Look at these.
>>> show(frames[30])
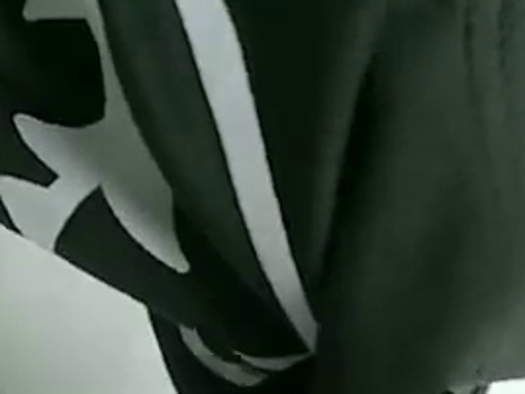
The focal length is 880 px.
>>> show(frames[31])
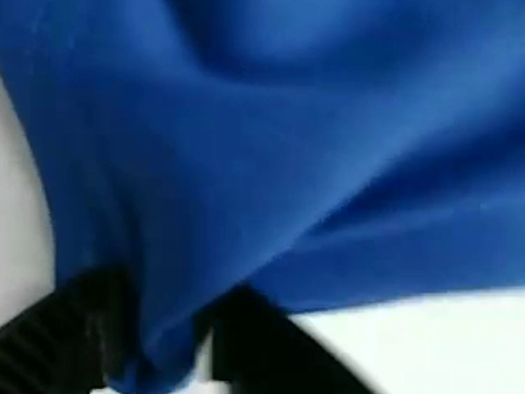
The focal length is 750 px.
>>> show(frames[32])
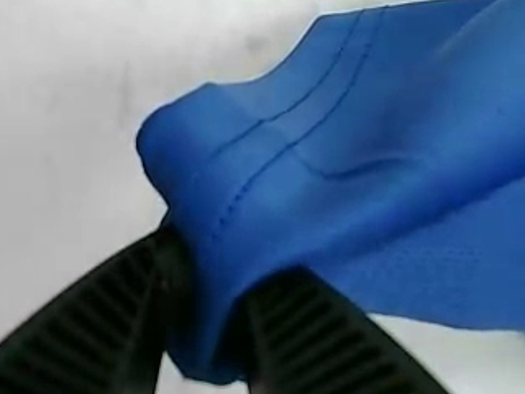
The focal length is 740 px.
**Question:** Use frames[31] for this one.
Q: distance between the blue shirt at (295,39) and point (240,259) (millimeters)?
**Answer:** approx. 34 millimetres

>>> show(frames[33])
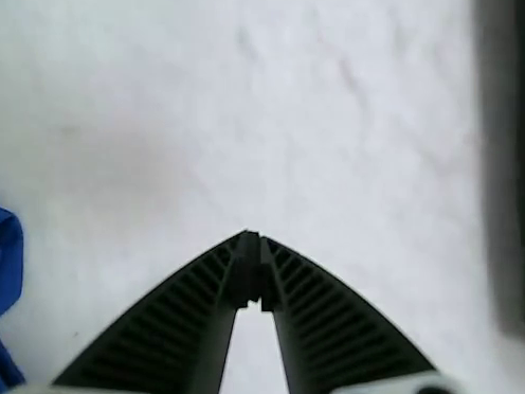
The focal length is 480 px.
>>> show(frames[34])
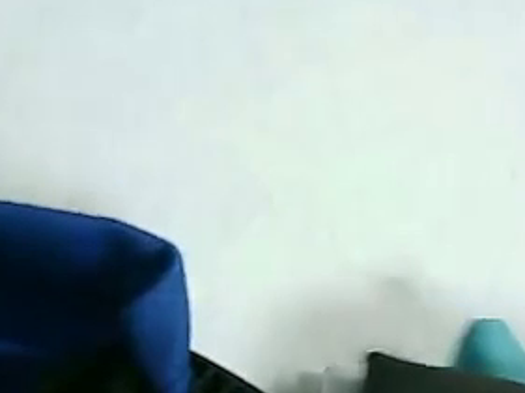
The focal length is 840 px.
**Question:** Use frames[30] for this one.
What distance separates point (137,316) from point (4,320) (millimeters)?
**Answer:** approx. 30 millimetres

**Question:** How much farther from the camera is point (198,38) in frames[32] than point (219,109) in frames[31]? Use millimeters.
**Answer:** 127 millimetres

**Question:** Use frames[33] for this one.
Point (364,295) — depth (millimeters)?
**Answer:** approx. 186 millimetres

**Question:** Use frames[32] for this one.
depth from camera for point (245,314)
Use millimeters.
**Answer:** approx. 116 millimetres

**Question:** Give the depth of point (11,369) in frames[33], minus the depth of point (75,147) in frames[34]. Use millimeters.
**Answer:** -34 millimetres

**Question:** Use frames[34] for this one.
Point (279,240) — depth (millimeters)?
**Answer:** approx. 240 millimetres

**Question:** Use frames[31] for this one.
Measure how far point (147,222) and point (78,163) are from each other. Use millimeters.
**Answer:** approx. 15 millimetres

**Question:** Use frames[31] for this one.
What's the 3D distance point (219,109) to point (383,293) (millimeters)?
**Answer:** approx. 45 millimetres

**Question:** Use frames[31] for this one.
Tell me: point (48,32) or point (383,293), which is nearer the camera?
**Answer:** point (48,32)

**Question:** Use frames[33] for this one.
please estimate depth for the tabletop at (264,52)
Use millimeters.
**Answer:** approx. 172 millimetres

